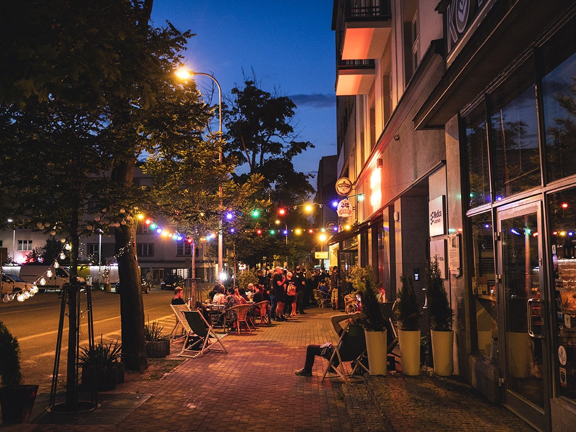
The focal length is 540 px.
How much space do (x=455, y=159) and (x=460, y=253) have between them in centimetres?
147

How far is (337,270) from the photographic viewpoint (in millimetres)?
26383

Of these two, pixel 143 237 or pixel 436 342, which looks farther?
pixel 143 237

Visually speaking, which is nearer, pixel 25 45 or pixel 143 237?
pixel 25 45

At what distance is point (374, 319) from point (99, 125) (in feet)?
17.7

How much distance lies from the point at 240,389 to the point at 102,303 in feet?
76.7

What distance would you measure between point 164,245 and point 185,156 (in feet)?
174

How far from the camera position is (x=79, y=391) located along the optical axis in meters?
7.99

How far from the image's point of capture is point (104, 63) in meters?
6.27

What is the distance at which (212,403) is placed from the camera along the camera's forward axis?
296 inches

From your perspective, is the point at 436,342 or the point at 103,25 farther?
the point at 436,342

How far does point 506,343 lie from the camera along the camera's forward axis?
21.7 feet

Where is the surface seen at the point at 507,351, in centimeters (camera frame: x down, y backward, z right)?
(164, -659, 265)

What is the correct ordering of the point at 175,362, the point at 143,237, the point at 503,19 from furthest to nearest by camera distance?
the point at 143,237 → the point at 175,362 → the point at 503,19

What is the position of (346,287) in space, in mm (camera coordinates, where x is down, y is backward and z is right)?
(3325, -25141, 2731)

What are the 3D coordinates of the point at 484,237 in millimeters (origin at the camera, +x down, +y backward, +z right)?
(297, -7577, 2733)

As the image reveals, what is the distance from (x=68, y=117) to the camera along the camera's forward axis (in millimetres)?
8213

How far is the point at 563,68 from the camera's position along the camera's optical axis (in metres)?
5.13

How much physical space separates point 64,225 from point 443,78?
19.4 ft

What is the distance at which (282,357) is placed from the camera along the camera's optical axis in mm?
11516

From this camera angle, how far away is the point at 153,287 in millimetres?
55691

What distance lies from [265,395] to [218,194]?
47.1 feet

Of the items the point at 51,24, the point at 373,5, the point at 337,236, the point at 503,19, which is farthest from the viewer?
the point at 337,236
